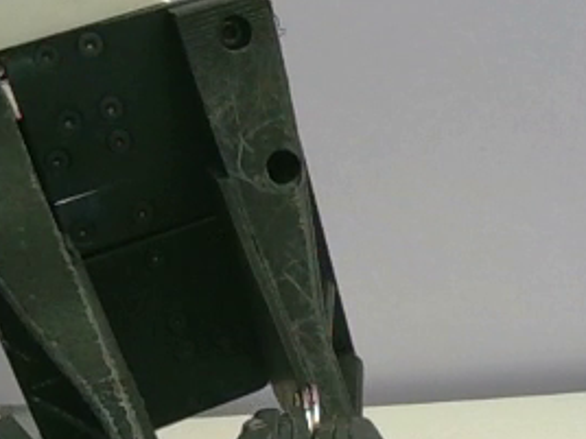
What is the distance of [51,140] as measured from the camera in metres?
0.21

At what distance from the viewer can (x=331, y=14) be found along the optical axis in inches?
27.45

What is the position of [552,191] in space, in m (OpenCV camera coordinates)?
(0.215, -0.023, 0.783)

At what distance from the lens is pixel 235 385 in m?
0.25

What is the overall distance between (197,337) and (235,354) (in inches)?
0.45

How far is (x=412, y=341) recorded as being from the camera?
31.67 inches

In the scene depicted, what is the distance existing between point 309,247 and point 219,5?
0.06 m

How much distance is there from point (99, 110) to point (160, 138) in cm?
1.5

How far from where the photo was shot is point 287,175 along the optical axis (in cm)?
21.6

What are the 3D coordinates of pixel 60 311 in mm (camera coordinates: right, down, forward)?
(-48, 19, 196)

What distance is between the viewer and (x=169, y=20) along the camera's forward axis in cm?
21.6

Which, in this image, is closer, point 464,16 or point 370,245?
point 464,16

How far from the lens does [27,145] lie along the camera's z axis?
212 mm

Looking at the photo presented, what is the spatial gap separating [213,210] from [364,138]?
1.687 feet

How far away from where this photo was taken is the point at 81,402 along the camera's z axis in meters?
0.20

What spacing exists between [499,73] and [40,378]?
23.18 inches

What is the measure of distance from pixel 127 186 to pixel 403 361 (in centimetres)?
61.4

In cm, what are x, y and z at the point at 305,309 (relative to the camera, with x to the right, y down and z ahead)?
(0.3, 1.9, 19.6)

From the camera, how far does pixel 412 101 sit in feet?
2.40
